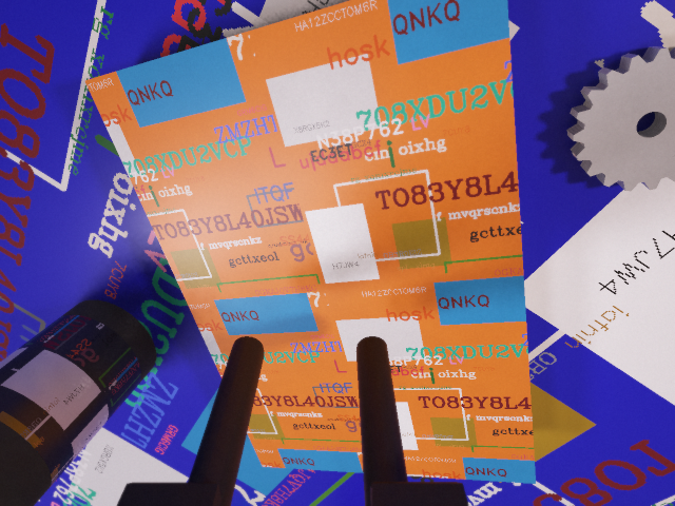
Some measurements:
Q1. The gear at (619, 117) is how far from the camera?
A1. It's roughly 13.5 centimeters from the lens.

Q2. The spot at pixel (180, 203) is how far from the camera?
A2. It's roughly 16.7 centimeters from the lens.

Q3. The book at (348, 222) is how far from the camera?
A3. It's roughly 15.4 centimeters from the lens.

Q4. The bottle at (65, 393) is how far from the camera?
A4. It's roughly 19.9 centimeters from the lens.

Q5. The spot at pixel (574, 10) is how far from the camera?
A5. It's roughly 13.2 centimeters from the lens.

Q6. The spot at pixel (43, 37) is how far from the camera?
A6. It's roughly 17.7 centimeters from the lens.

